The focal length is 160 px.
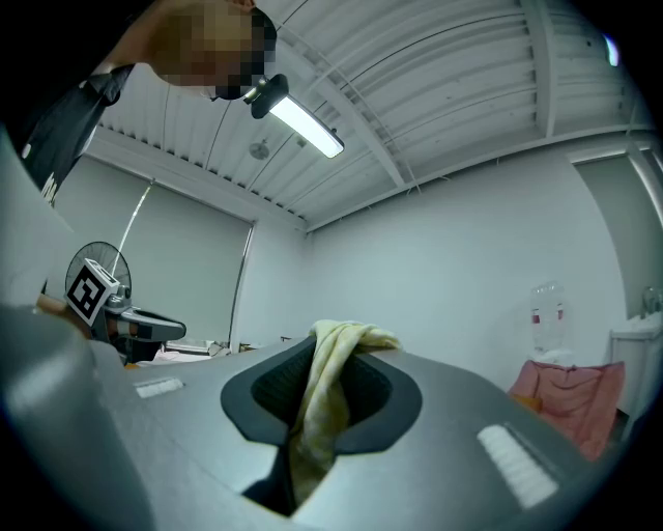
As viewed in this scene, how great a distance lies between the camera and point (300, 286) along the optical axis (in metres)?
2.676

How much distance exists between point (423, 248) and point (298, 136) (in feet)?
5.597

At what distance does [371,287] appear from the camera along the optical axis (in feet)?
5.846

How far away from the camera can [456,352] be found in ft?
3.327

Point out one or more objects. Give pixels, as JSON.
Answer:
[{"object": "cloth", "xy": [316, 414]}]

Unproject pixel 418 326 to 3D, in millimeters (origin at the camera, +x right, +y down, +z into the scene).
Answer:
(827, 595, 1320)

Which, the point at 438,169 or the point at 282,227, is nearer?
the point at 438,169

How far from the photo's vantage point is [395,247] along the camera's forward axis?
1.706 m

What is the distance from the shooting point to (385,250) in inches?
69.92

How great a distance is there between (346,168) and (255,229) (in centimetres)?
155.8

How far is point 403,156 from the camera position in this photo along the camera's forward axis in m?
1.382

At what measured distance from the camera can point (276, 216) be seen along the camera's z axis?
2366 millimetres

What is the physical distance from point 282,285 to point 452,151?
9.294 feet

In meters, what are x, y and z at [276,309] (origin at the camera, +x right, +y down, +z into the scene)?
(-0.835, 0.699, 2.259)

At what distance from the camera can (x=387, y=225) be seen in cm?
184.2

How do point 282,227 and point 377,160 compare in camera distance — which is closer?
point 377,160

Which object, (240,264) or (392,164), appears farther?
(240,264)

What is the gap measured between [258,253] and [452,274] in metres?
2.417
